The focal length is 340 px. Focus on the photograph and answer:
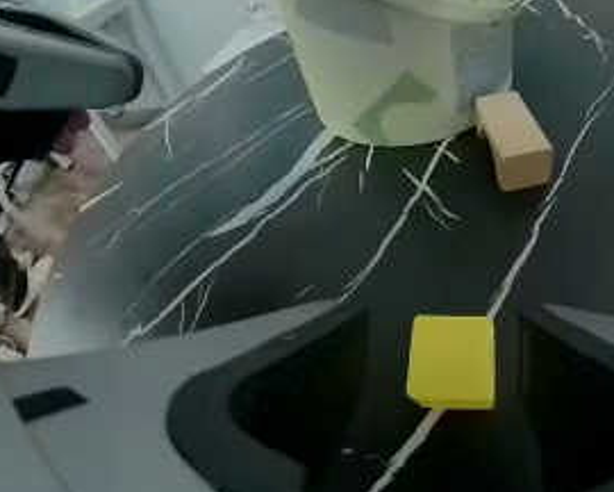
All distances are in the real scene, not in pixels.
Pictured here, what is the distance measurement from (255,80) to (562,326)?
0.38m

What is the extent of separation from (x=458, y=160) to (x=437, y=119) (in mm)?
31

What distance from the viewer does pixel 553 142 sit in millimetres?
178

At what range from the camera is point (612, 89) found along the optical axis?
6.90 inches

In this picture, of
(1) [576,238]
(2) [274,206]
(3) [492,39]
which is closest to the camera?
(1) [576,238]

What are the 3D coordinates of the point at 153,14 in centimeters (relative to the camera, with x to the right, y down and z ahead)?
(-90.3, -110.5, 161.6)

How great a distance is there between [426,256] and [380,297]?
32 millimetres

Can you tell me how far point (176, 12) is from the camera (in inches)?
61.32

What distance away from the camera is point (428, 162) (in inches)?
8.36

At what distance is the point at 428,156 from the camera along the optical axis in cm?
21.5

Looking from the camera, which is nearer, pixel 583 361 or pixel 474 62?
pixel 583 361

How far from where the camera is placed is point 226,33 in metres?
1.55

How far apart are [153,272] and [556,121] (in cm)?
30.1

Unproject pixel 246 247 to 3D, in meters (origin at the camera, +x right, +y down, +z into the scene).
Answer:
(-0.038, 0.001, 0.232)

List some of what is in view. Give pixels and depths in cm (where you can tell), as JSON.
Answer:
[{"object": "yellow block", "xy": [453, 363]}, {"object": "wooden block", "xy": [515, 140], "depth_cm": 15.7}]

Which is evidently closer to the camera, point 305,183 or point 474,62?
point 474,62

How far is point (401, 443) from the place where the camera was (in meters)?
0.14

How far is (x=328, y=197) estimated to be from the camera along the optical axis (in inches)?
9.06
